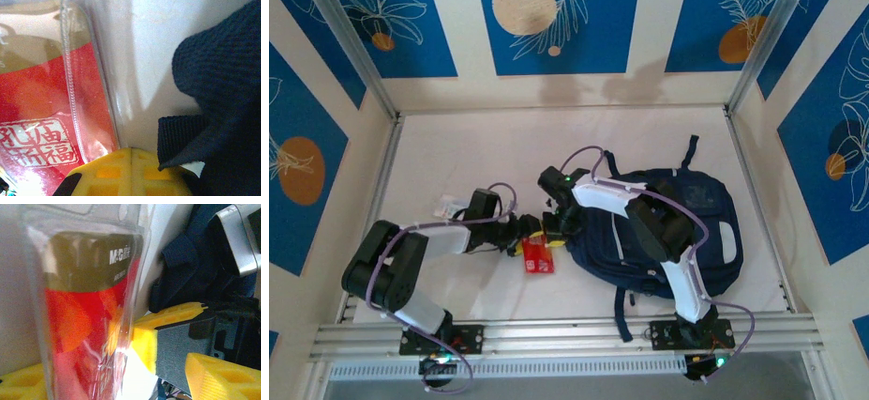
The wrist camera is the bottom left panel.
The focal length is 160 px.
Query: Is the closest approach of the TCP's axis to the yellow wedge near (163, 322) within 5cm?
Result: yes
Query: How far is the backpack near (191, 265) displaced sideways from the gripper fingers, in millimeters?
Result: right: 47mm
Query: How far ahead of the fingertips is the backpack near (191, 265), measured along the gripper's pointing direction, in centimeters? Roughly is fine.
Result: 6cm
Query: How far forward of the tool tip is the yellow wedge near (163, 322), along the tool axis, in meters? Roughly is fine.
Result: 0.03m
